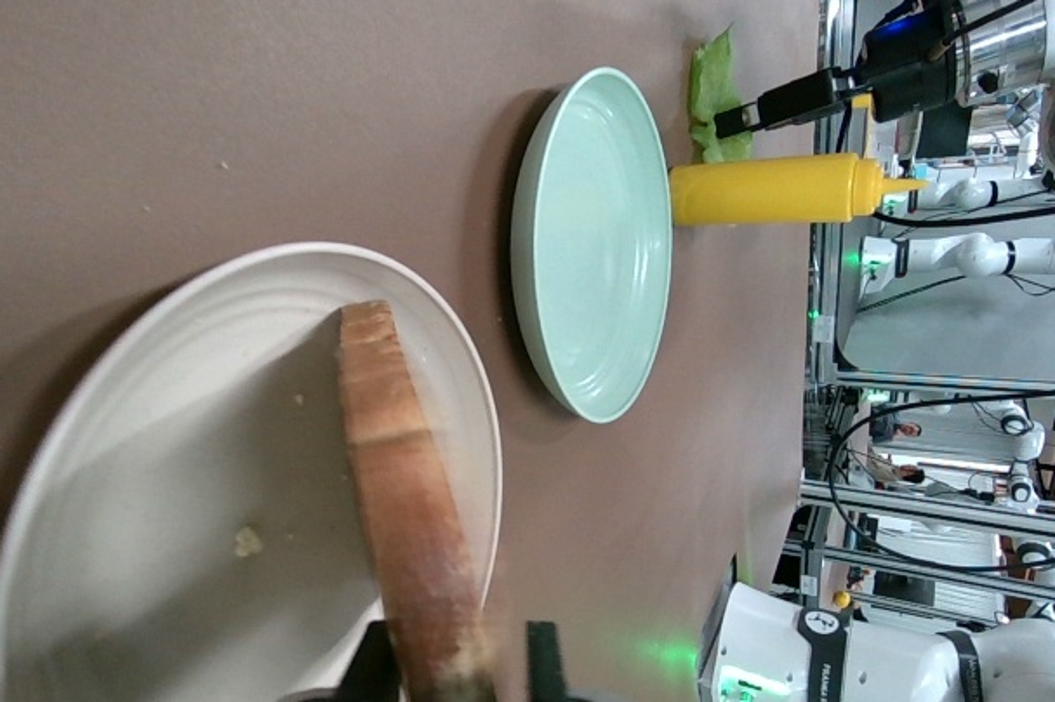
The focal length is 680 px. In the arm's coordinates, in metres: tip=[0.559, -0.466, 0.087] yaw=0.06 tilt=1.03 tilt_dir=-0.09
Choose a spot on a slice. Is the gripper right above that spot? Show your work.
Slice: at (407, 509)
Spot straight below the gripper: (237, 578)
Offset right in the image ≈ -0.006 m (measured parallel to the ground, though from here the point appears right of the landing spot)
Offset up in the image ≈ 0.039 m
Image right, in the arm's axes = (cos(yaw), sin(yaw)) = (cos(0.06), sin(0.06)) = (0.998, 0.060)
Image up, in the arm's axes = (-sin(yaw), cos(yaw)) = (-0.060, 0.998)
Move = offset right · image right + offset up · image up = -0.006 · (0.998, 0.060) + 0.039 · (-0.060, 0.998) = (-0.008, 0.039) m
Goal = tip + move = (0.559, -0.466) + (-0.008, 0.039) = (0.551, -0.427) m
Length of the move = √((-0.008)² + 0.039²) = 0.040 m
Lined up (within 0.02 m)? 0.040 ≥ 0.02, so no
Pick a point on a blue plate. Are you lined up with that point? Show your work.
Blue plate: at (593, 218)
Spot straight below the gripper: (237, 578)
Offset right in the image ≈ 0.273 m
Offset up in the image ≈ 0.118 m
Image right, in the arm's axes = (cos(yaw), sin(yaw)) = (cos(0.06), sin(0.06)) = (0.998, 0.060)
Image up, in the arm's axes = (-sin(yaw), cos(yaw)) = (-0.060, 0.998)
Move = offset right · image right + offset up · image up = 0.273 · (0.998, 0.060) + 0.118 · (-0.060, 0.998) = (0.265, 0.134) m
Goal = tip + move = (0.559, -0.466) + (0.265, 0.134) = (0.824, -0.332) m
Length of the move = √(0.265² + 0.134²) = 0.297 m
Lined up (within 0.02 m)? 0.297 ≥ 0.02, so no
